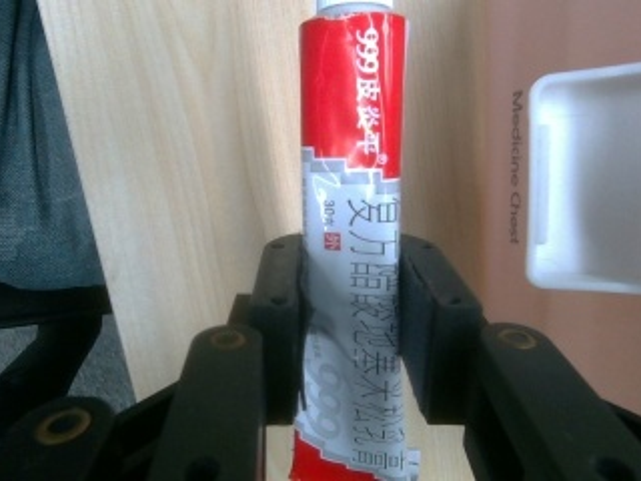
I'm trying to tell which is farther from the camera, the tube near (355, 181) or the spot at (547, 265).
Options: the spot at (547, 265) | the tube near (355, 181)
the spot at (547, 265)
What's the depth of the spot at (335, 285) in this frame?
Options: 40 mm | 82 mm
82 mm
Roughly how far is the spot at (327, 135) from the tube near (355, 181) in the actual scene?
9 mm.
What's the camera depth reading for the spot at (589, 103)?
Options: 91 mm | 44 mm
91 mm
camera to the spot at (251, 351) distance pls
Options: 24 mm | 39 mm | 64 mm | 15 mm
64 mm
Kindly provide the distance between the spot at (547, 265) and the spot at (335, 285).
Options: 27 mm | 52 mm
52 mm
